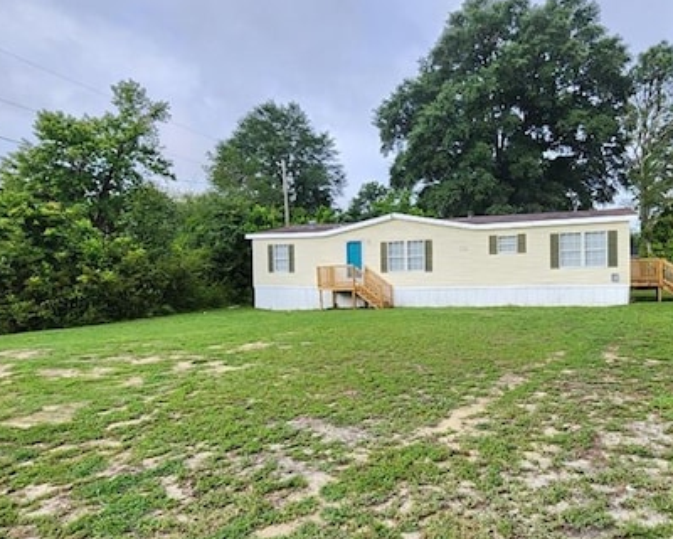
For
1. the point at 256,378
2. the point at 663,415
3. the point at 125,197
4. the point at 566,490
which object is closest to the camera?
the point at 566,490

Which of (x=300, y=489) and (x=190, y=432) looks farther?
(x=190, y=432)

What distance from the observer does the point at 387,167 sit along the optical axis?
87.0 ft

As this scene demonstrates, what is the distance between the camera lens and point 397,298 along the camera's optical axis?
1513cm

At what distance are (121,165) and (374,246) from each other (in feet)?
32.6

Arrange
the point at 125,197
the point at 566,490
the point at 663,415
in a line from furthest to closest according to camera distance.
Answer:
the point at 125,197, the point at 663,415, the point at 566,490

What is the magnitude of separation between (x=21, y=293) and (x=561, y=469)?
16.1m

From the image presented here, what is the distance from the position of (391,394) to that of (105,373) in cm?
408

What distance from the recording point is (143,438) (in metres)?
3.82

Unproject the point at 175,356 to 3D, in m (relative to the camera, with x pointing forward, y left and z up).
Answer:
(7.40, 2.51, -1.40)

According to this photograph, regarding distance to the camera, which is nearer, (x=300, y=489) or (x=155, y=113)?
(x=300, y=489)

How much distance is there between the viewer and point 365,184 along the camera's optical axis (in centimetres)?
2744

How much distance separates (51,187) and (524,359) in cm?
1652

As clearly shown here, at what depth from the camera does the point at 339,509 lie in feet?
8.32

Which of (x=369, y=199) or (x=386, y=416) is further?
(x=369, y=199)

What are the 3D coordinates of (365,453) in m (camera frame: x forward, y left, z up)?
(3.28, -0.23, -1.37)

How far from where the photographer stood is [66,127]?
16457mm

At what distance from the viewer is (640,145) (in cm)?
2241

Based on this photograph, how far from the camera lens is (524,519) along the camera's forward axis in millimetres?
2286

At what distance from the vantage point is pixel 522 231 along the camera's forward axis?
528 inches

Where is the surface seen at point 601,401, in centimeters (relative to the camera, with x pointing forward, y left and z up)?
(406, -257, -128)

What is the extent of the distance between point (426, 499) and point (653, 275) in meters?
14.5

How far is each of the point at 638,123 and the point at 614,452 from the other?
2547cm
